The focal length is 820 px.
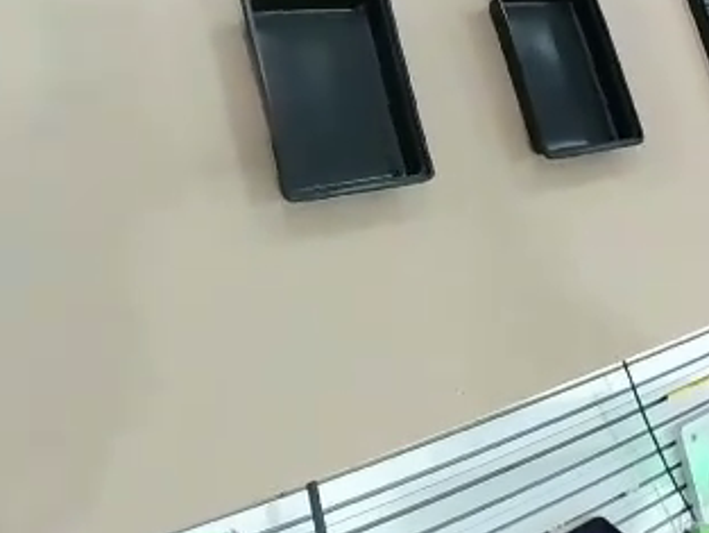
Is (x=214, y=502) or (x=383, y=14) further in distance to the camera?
(x=383, y=14)

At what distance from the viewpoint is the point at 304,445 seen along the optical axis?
0.639 m

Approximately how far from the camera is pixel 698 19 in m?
0.925

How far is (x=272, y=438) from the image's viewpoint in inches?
24.75

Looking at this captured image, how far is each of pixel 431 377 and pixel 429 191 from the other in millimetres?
166

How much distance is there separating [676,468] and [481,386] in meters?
0.411

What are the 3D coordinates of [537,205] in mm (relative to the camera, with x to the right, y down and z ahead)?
(176, -60, 773)

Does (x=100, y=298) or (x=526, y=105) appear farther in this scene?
(x=526, y=105)

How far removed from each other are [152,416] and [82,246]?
137mm

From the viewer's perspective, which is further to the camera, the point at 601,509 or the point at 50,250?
the point at 601,509

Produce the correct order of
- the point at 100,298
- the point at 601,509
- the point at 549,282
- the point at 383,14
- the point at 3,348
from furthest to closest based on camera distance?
the point at 601,509, the point at 549,282, the point at 383,14, the point at 100,298, the point at 3,348

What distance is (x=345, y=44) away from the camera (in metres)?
0.717

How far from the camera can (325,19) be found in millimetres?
713

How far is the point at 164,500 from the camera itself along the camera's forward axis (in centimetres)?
58.6

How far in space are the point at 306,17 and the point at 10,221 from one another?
0.311m

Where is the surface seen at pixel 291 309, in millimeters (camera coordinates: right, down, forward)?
(-51, 34, 655)

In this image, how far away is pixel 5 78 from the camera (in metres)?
0.592

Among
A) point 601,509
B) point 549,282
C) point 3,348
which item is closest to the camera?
point 3,348

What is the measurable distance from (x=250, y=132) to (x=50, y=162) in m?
0.166

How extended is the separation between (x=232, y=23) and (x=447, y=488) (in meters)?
0.507

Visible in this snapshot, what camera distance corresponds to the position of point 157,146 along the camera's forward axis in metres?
0.634

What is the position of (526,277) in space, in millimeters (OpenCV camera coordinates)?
(161, 10, 753)

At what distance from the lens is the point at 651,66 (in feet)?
2.878
